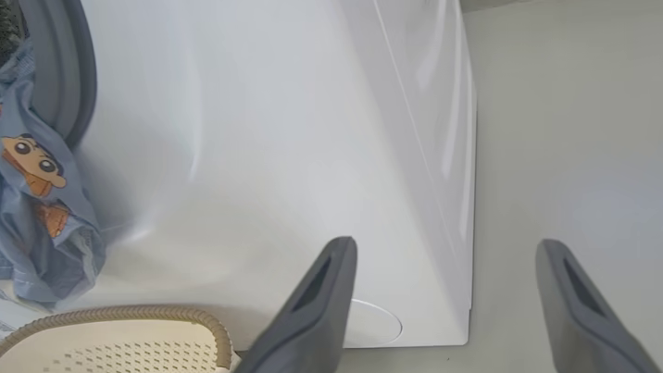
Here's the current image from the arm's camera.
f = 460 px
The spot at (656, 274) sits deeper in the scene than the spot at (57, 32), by 12.0 cm.
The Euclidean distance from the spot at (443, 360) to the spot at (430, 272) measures 15.4 cm.
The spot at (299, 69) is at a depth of 22.3 cm.
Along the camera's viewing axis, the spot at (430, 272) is 33.1 cm out.
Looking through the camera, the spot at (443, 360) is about 43.5 cm away.
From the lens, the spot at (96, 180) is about 36.5 cm away.
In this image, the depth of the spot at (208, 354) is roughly 47.9 cm.
